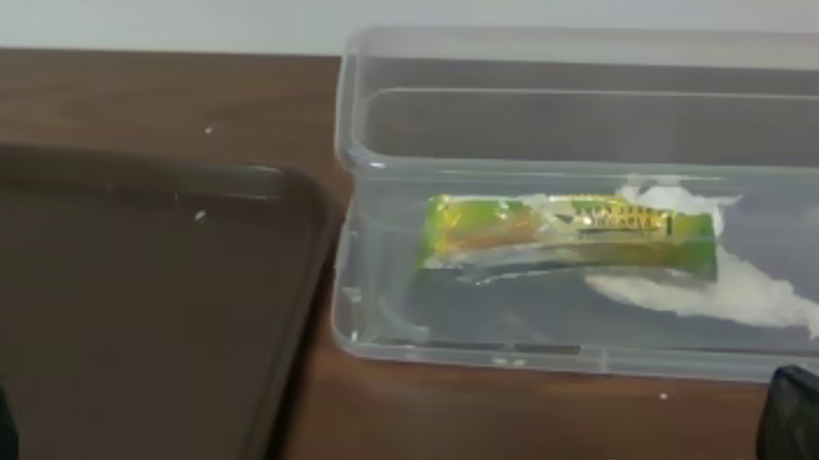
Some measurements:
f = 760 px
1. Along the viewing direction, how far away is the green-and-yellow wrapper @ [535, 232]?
I'd say 34.5 cm.
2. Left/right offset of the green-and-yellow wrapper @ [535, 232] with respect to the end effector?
From here, 7.3 cm right.
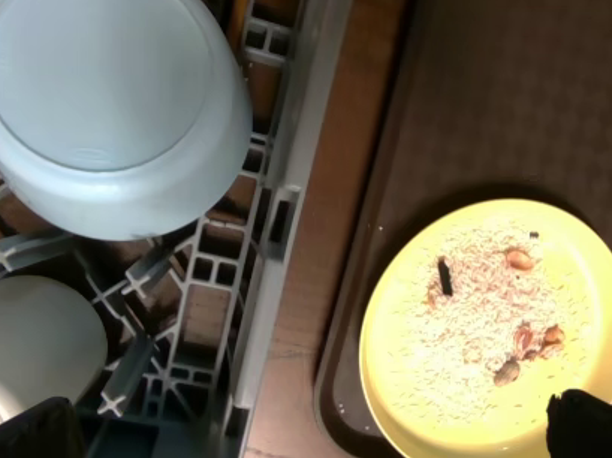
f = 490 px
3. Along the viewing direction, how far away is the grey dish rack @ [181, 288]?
I'd say 28.0 cm.
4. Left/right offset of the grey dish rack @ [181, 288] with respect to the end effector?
From here, 7.2 cm left.
